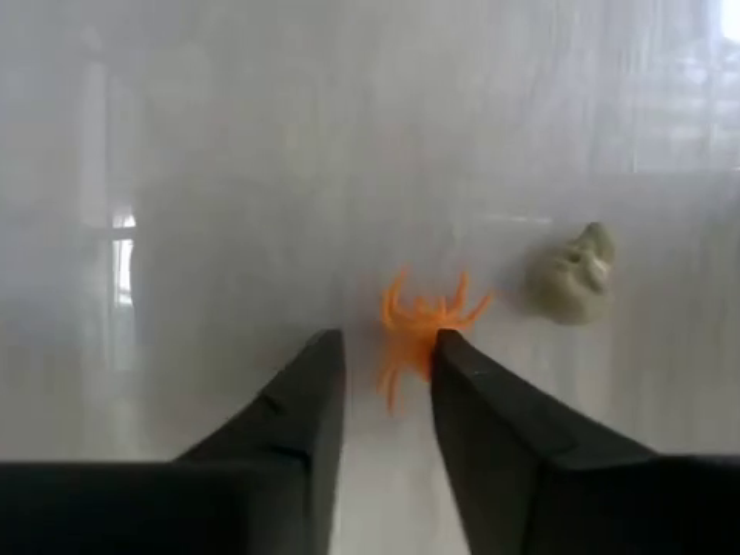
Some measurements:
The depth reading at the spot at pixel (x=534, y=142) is 11.2 centimetres.
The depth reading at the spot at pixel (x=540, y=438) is 6.5 centimetres.
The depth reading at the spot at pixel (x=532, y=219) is 11.4 centimetres.
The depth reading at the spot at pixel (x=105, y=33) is 8.5 centimetres.
